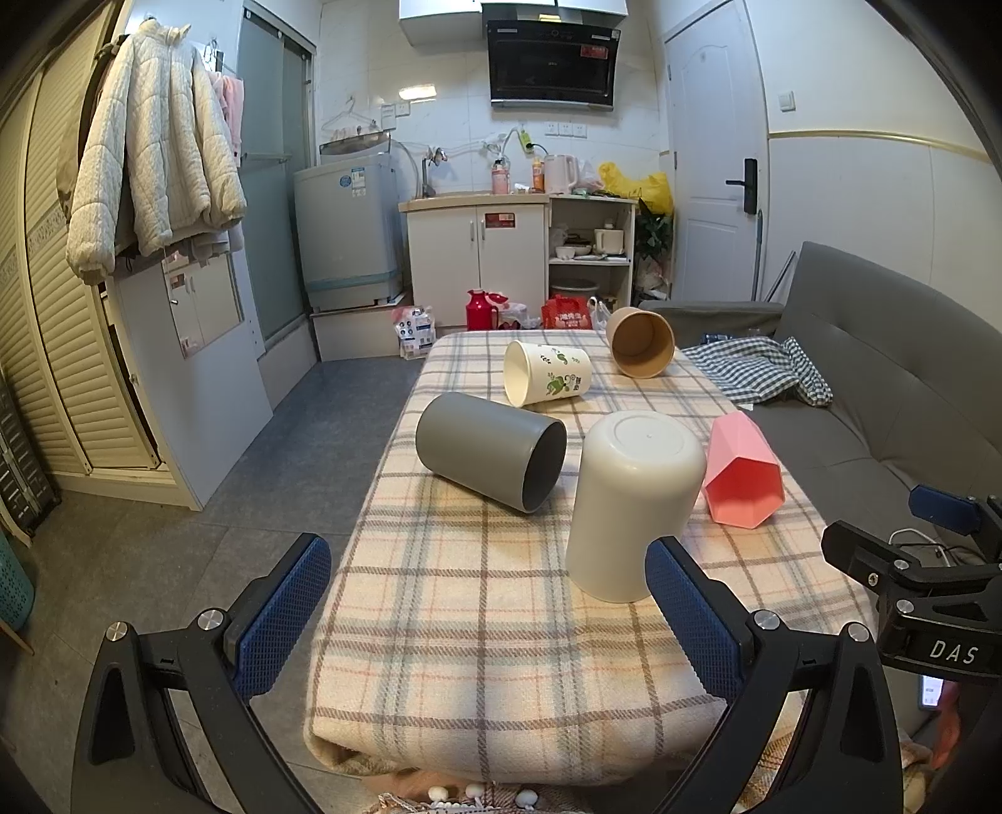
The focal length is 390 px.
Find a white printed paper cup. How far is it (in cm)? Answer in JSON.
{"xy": [545, 373], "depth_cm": 38.8}
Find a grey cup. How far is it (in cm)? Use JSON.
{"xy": [489, 458], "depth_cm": 26.2}
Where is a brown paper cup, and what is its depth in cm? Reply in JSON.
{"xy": [642, 343], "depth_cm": 51.5}
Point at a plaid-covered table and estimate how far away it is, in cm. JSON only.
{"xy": [501, 602], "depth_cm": 21.9}
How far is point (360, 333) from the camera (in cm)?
195.1
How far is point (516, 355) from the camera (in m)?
0.412
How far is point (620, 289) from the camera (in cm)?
205.7
